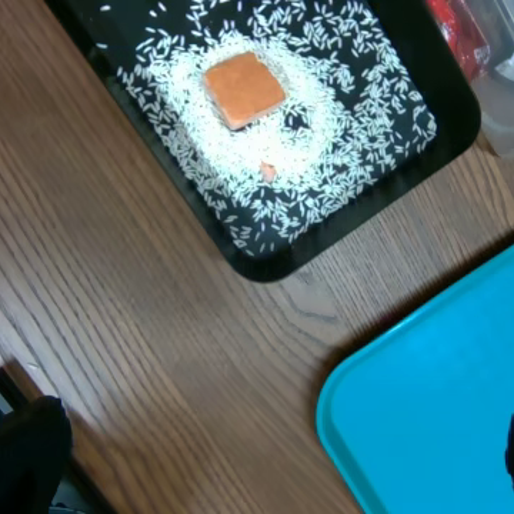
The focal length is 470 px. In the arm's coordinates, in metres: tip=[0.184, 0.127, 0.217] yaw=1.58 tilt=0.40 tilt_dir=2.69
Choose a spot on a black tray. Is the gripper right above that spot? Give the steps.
Black tray: at (264, 266)
Spot straight below the gripper: (226, 276)
Offset right in the image ≈ 0.026 m
Offset up in the image ≈ 0.008 m
Image right, in the arm's axes = (cos(yaw), sin(yaw)) = (cos(1.58), sin(1.58)) = (-0.009, 1.000)
Image up, in the arm's axes = (-sin(yaw), cos(yaw)) = (-1.000, -0.009)
Move = offset right × image right + offset up × image up = 0.026 × (-0.009, 1.000) + 0.008 × (-1.000, -0.009) = (-0.008, 0.026) m
Target = tip + move = (0.184, 0.127) + (-0.008, 0.026) = (0.176, 0.153) m
Distance to move = √((-0.008)² + 0.026²) = 0.027 m
Lined up (within 0.02 m)? 0.027 ≥ 0.02, so no
